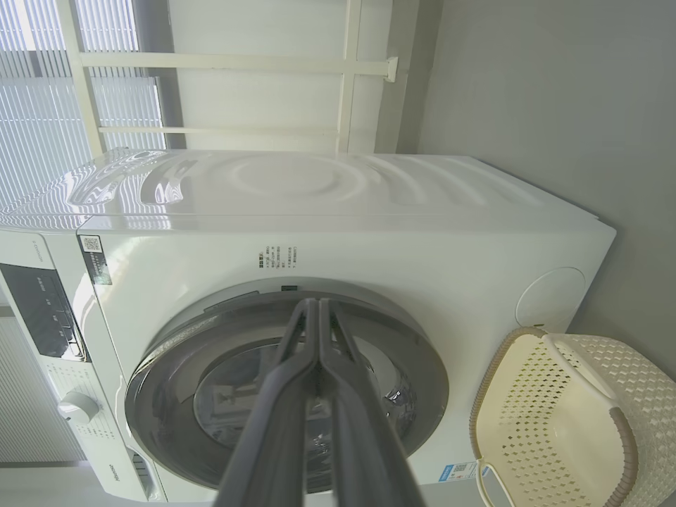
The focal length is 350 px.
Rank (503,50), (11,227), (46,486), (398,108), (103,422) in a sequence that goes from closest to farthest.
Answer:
(11,227) < (103,422) < (503,50) < (398,108) < (46,486)

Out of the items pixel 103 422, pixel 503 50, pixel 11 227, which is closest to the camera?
pixel 11 227

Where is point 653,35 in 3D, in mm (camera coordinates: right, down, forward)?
(382, -264, 423)

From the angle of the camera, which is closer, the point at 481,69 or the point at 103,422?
the point at 103,422

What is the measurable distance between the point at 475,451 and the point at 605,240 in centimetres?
37.9

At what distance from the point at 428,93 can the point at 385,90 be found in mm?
138

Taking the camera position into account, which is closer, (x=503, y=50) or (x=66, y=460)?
(x=503, y=50)

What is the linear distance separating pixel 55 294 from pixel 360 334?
14.83 inches

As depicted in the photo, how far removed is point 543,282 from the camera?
1.576 feet

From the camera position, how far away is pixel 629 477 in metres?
0.311

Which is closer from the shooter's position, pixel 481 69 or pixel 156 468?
pixel 156 468

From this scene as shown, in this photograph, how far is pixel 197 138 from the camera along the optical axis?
1.044 m

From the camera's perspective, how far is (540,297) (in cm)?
49.2

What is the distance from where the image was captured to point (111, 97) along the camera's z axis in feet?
3.087

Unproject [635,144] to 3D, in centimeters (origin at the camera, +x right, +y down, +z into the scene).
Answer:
(37.7, -13.8, 45.4)

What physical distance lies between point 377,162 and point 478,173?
18.4cm

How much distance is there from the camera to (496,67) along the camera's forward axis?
732 mm

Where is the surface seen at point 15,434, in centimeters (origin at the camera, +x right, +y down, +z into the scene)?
(-159.6, 90.4, 148.7)

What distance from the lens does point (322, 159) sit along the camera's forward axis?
653 millimetres

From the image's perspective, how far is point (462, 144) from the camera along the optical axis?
0.861m

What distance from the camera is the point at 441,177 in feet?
1.999

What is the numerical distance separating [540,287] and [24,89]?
1.392 metres

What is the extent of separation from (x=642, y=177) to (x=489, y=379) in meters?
0.343
